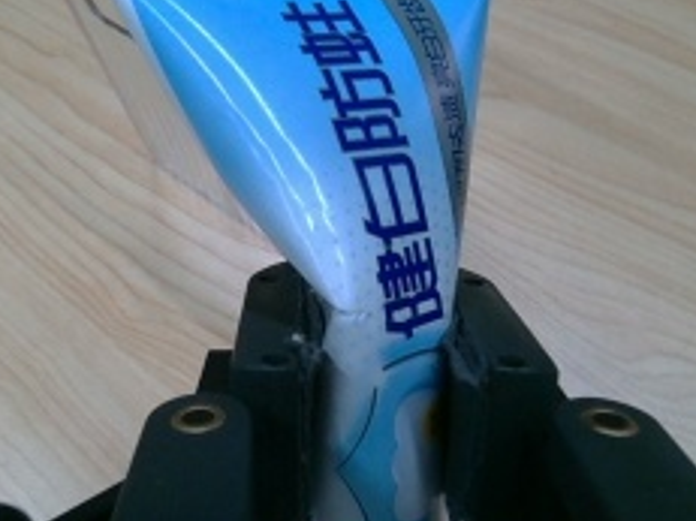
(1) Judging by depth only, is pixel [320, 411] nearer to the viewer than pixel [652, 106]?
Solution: yes
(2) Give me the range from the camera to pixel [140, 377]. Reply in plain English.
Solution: The depth of pixel [140, 377] is 23 centimetres.
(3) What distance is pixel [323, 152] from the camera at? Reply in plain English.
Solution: The depth of pixel [323, 152] is 8 centimetres.
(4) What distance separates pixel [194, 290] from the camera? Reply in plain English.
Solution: Along the camera's viewing axis, pixel [194, 290] is 24 centimetres out.
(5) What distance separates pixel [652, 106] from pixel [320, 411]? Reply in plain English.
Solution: Straight-line distance, pixel [652, 106] to pixel [320, 411]: 25 centimetres.
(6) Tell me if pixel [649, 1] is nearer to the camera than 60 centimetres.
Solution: yes
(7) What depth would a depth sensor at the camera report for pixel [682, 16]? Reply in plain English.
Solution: The distance from the camera to pixel [682, 16] is 31 centimetres.
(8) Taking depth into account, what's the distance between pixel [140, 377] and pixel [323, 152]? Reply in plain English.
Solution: The distance from pixel [140, 377] to pixel [323, 152] is 17 centimetres.
